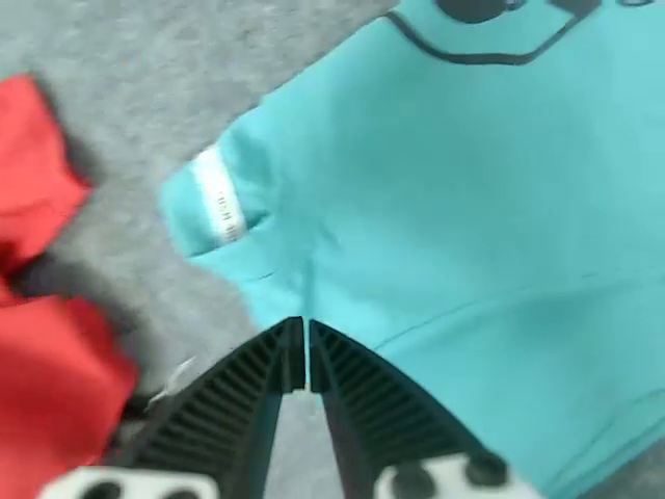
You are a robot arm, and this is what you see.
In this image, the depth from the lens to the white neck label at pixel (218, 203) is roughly twenty centimetres.
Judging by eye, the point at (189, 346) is twenty-two centimetres from the camera.
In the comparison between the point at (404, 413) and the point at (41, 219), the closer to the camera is the point at (404, 413).
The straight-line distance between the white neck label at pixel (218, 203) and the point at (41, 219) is nine centimetres.
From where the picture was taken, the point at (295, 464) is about twenty-two centimetres away.
